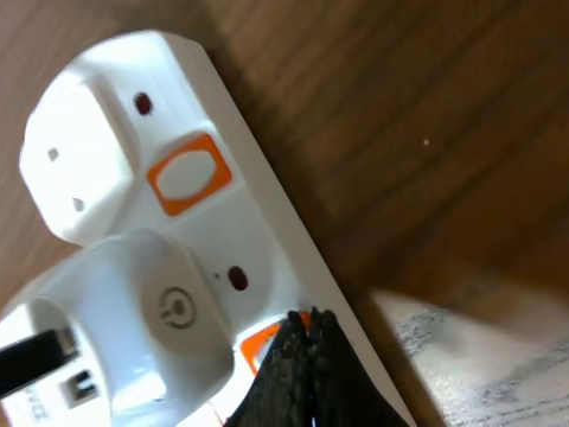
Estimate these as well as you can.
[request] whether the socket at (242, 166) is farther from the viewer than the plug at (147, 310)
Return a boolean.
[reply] true
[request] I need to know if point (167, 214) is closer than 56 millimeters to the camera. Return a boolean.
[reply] false
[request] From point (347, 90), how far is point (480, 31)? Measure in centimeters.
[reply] 3.5 centimeters
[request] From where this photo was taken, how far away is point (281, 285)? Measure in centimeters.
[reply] 10.1 centimeters
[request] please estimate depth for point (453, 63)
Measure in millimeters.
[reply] 92 millimeters
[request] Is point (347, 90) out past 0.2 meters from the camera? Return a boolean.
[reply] false
